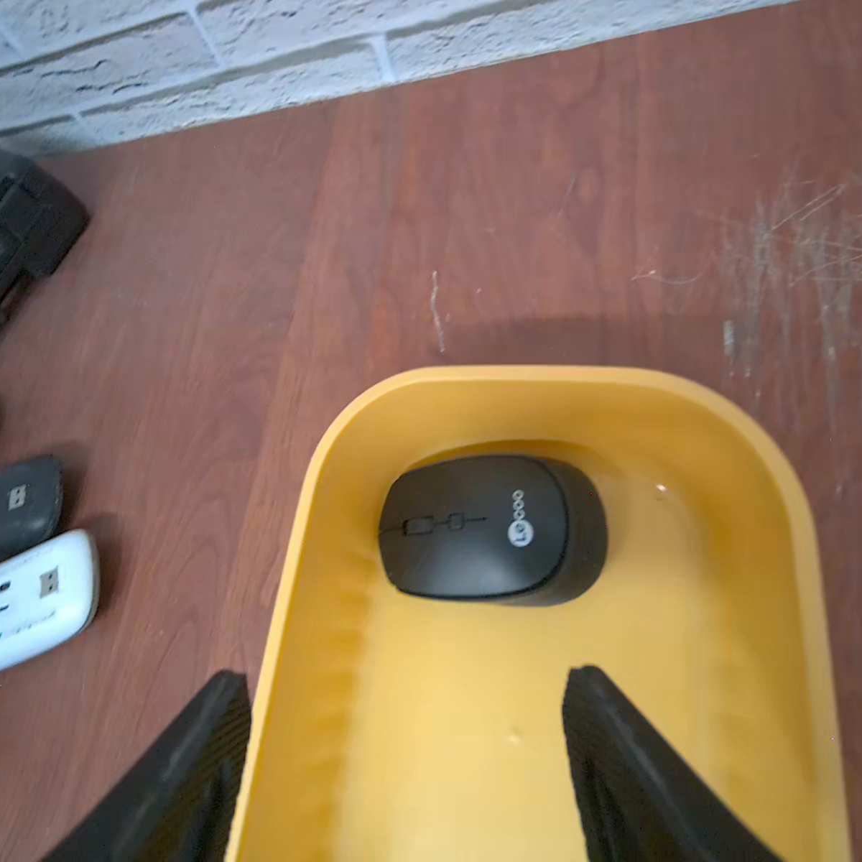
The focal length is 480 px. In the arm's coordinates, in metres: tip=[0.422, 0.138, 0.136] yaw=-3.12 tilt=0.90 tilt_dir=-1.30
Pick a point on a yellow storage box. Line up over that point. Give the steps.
Yellow storage box: at (788, 478)
Going straight down, the gripper lands at: (496, 668)
Gap right in the picture ≈ 0.096 m
Gap up in the picture ≈ 0.051 m
Picture right, in the arm's axes = (cos(yaw), sin(yaw)) = (cos(-3.12), sin(-3.12)) = (-1.000, -0.022)
Picture up, in the arm's axes = (-sin(yaw), cos(yaw)) = (0.022, -1.000)
Move = gap right × picture right + gap up × picture up = 0.096 × (-1.000, -0.022) + 0.051 × (0.022, -1.000) = (-0.095, -0.053) m
Target = tip + move = (0.422, 0.138) + (-0.095, -0.053) = (0.327, 0.085) m
Distance to move = √((-0.095)² + (-0.053)²) = 0.109 m
Lined up already (within 0.02 m)? 0.109 ≥ 0.02, so no
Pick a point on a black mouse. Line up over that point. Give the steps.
Black mouse: at (488, 531)
Going straight down, the gripper lands at: (496, 668)
Gap right in the picture ≈ 0.004 m
Gap up in the picture ≈ 0.048 m
Picture right, in the arm's axes = (cos(yaw), sin(yaw)) = (cos(-3.12), sin(-3.12)) = (-1.000, -0.022)
Picture up, in the arm's axes = (-sin(yaw), cos(yaw)) = (0.022, -1.000)
Move = gap right × picture right + gap up × picture up = 0.004 × (-1.000, -0.022) + 0.048 × (0.022, -1.000) = (-0.003, -0.048) m
Target = tip + move = (0.422, 0.138) + (-0.003, -0.048) = (0.419, 0.090) m
Distance to move = √((-0.003)² + (-0.048)²) = 0.048 m
Lined up already (within 0.02 m)? 0.048 ≥ 0.02, so no
